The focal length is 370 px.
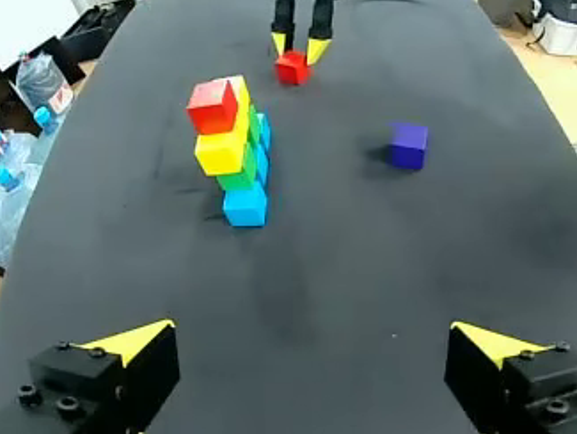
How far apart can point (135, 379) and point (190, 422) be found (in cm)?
21.8

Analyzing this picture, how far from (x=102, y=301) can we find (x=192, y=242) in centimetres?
11.2

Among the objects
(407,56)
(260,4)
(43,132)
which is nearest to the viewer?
(407,56)

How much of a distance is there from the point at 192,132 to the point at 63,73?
206.0cm

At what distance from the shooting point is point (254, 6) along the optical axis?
1.918ft

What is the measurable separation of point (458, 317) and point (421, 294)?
0.118 feet

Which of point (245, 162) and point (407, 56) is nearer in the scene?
point (245, 162)

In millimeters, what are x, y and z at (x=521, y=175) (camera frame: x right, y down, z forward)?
(228, -38, 315)

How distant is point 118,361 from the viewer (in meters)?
0.08

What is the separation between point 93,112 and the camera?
50.7 cm

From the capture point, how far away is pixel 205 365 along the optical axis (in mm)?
283

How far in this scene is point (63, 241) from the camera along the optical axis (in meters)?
0.38

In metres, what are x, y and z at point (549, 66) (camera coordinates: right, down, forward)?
(1.277, -0.720, 1.397)

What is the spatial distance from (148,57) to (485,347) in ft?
2.08

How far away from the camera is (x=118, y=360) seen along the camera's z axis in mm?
77

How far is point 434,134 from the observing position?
1.185ft

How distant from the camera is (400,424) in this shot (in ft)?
0.76

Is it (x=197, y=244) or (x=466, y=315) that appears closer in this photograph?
(x=466, y=315)

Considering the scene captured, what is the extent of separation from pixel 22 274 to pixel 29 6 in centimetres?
268.6

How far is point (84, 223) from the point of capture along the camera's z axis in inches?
15.30

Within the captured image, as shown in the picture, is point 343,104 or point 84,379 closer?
point 84,379

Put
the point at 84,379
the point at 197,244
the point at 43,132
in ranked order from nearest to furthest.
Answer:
the point at 84,379 < the point at 197,244 < the point at 43,132

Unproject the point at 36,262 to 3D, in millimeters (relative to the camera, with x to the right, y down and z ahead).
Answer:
(-302, 59, 373)
